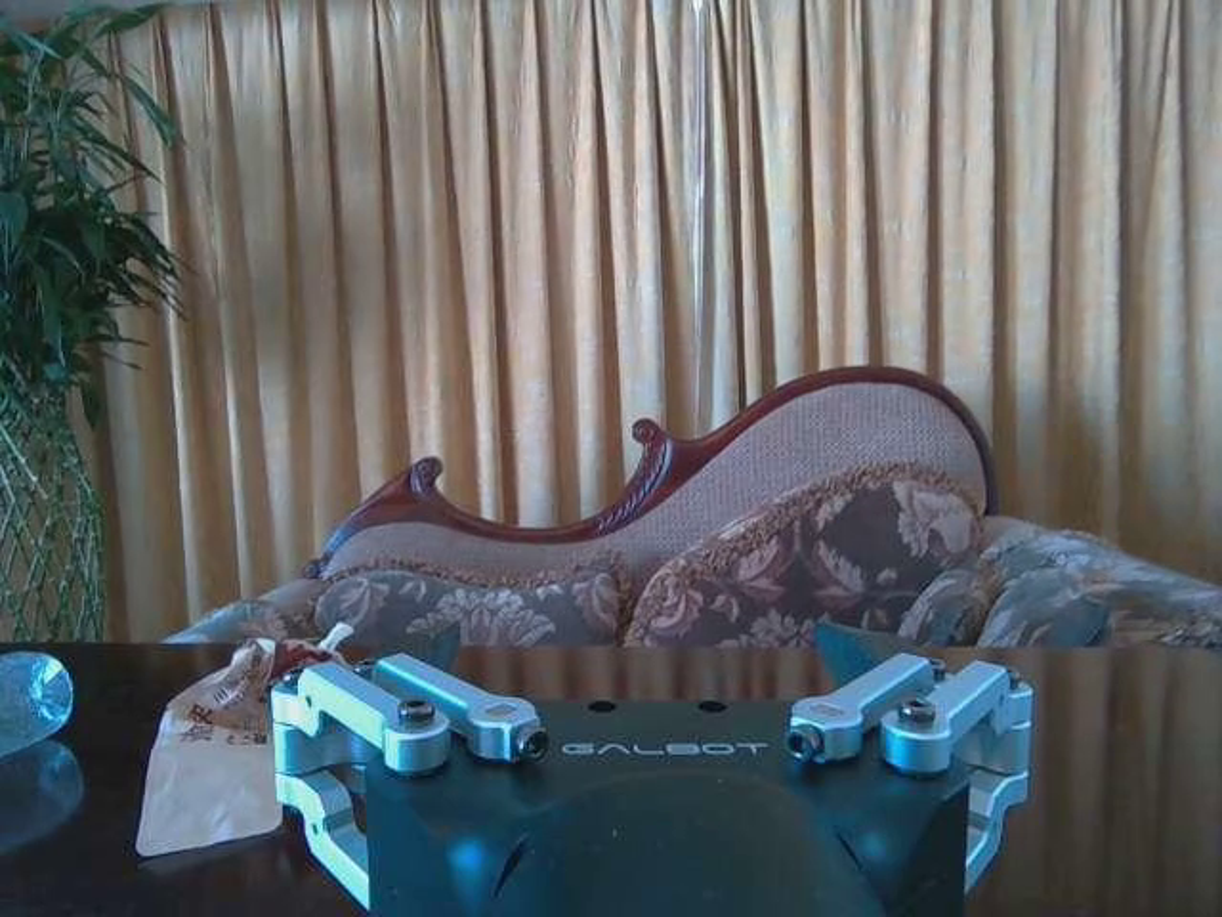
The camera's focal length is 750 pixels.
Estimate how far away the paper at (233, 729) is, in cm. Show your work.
Actual span ≈ 12.8 cm
Edge pixels: (197, 846), (262, 638)
Span in pixels = √((262 - 197)² + (846 - 638)²) = 218 px
Distance = focal length · actual span / span in pixels = 750 · 12.8 / 218 = 44.0 cm
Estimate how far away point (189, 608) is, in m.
2.567
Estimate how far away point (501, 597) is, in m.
1.656
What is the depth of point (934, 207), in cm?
225.1
